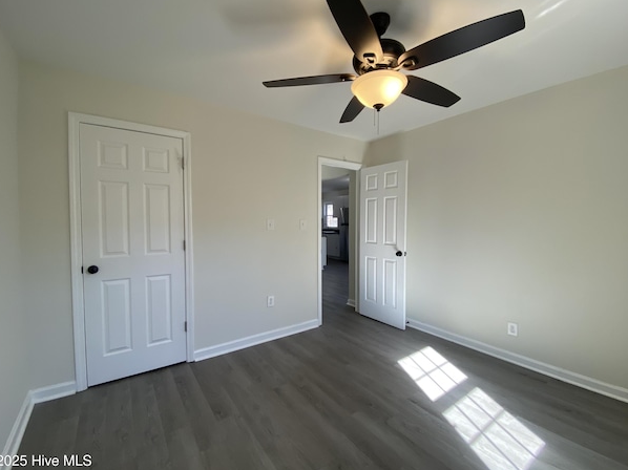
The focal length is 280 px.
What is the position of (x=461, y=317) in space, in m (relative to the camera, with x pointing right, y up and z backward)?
(1.56, -0.87, -2.90)

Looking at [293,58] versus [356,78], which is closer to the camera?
[356,78]

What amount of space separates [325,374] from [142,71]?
9.17ft

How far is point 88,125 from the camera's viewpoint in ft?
6.98

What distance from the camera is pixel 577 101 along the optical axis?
2111mm

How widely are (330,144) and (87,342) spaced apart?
305cm

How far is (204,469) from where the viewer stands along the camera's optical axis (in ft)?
4.90

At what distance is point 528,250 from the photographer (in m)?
2.41

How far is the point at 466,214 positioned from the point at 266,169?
2.15 metres

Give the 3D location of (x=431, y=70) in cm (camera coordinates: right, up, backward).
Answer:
(85, 119, -197)

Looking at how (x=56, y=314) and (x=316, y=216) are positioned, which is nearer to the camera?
(x=56, y=314)

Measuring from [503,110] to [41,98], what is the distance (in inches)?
146

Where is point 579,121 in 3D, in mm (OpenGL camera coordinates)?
(2082, 895, -2109)

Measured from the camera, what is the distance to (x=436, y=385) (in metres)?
2.18

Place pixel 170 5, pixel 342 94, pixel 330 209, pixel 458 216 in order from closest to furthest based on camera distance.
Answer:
1. pixel 170 5
2. pixel 342 94
3. pixel 458 216
4. pixel 330 209

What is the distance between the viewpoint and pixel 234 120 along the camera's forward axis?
2.73m

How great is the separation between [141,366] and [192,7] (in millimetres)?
2628

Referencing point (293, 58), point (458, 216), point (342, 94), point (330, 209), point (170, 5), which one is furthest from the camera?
point (330, 209)

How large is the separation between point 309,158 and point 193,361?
2.42 metres

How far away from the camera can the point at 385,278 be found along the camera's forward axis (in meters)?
3.48

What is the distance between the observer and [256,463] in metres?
1.53

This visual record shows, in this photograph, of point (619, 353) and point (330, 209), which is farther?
point (330, 209)

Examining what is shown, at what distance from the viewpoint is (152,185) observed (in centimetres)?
237
